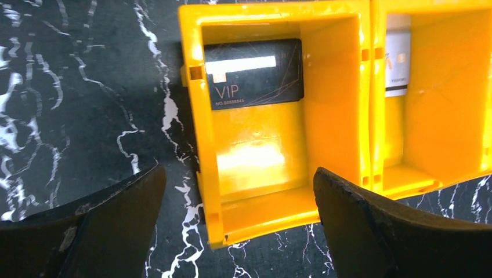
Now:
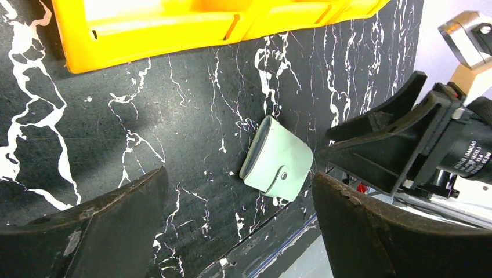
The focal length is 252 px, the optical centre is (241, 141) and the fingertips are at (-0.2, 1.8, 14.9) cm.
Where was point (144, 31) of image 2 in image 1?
[257, 230]
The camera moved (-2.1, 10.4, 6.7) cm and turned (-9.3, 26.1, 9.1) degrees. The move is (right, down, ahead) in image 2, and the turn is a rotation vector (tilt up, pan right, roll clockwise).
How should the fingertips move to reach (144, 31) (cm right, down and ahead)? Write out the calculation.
In image 1: (257, 230)
Lens distortion: small
With the camera's turn undone = (257, 230) rotated by (9.3, -26.1, -9.1) degrees = (151, 196)
Shift in y = 196 - 31 = 165 px
Pixels from centre = 196 - 141 = 55 px
Depth = (focal length * move down - pixels from centre * move ahead) / shift = (252 * 10.4 - 55 * 6.7) / 165 = (2620.8 - 368.5) / 165 = 2252.3 / 165 = 13.7 cm
Right of the camera = (x - centre x) * depth / focal length = (144 - 241) * 13.7 / 252 = -5.3 cm
Down from the camera = (y - centre y) * depth / focal length = (31 - 141) * 13.7 / 252 = -6.0 cm
From the fingertips = (right, down, depth) - fingertips = (-5.3, -6.0, 13.7) - (-0.2, 1.8, 14.9) = (-5.1, -7.8, -1.2) cm
Is that point where the fingertips would close? no
